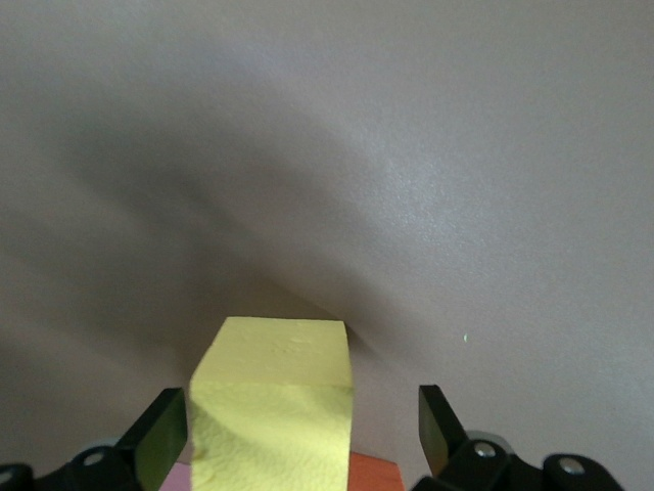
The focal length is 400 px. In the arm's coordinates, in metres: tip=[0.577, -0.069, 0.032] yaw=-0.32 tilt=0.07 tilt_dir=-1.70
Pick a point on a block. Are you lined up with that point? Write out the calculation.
Block: pixel (274, 404)
Where the gripper would land: (303, 391)
Error right in the image ≈ -0.009 m
Error up in the image ≈ 0.011 m, ignoring height (the point only appears below the landing spot because of the viewpoint)
Image right, in the arm's axes = (cos(yaw), sin(yaw)) = (cos(-0.32), sin(-0.32)) = (0.949, -0.315)
Image up, in the arm's axes = (-sin(yaw), cos(yaw)) = (0.315, 0.949)
Move = error right × image right + error up × image up = -0.009 × (0.949, -0.315) + 0.011 × (0.315, 0.949) = (-0.005, 0.013) m
Goal = tip + move = (0.577, -0.069) + (-0.005, 0.013) = (0.572, -0.056) m
Length of the move = √((-0.005)² + 0.013²) = 0.014 m
Lined up (within 0.02 m)? 0.014 < 0.02, so yes
